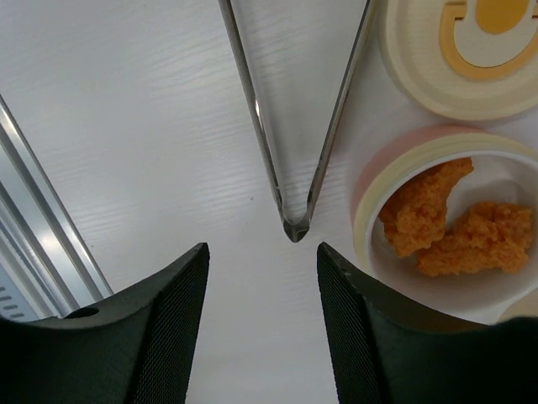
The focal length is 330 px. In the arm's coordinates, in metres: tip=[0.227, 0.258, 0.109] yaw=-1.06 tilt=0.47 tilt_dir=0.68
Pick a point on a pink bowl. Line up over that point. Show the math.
Pink bowl: pixel (370, 181)
Spot straight below the gripper: (273, 178)
Gap right in the image ≈ 0.059 m
Gap up in the image ≈ 0.013 m
Image right, in the arm's axes = (cos(yaw), sin(yaw)) = (cos(-1.06), sin(-1.06)) = (0.489, -0.872)
Image up, in the arm's axes = (-sin(yaw), cos(yaw)) = (0.872, 0.489)
Move = gap right × image right + gap up × image up = 0.059 × (0.489, -0.872) + 0.013 × (0.872, 0.489) = (0.040, -0.045) m
Goal = tip + move = (0.227, 0.258) + (0.040, -0.045) = (0.267, 0.213) m
Distance to move = √(0.040² + (-0.045)²) = 0.060 m
Lined up already (within 0.02 m)? 0.060 ≥ 0.02, so no
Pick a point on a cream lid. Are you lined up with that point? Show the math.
Cream lid: pixel (420, 76)
Spot straight below the gripper: (273, 178)
Gap right in the image ≈ 0.085 m
Gap up in the image ≈ 0.072 m
Image right, in the arm's axes = (cos(yaw), sin(yaw)) = (cos(-1.06), sin(-1.06)) = (0.489, -0.872)
Image up, in the arm's axes = (-sin(yaw), cos(yaw)) = (0.872, 0.489)
Move = gap right × image right + gap up × image up = 0.085 × (0.489, -0.872) + 0.072 × (0.872, 0.489) = (0.104, -0.039) m
Goal = tip + move = (0.227, 0.258) + (0.104, -0.039) = (0.331, 0.219) m
Distance to move = √(0.104² + (-0.039)²) = 0.111 m
Lined up (within 0.02 m)? 0.111 ≥ 0.02, so no
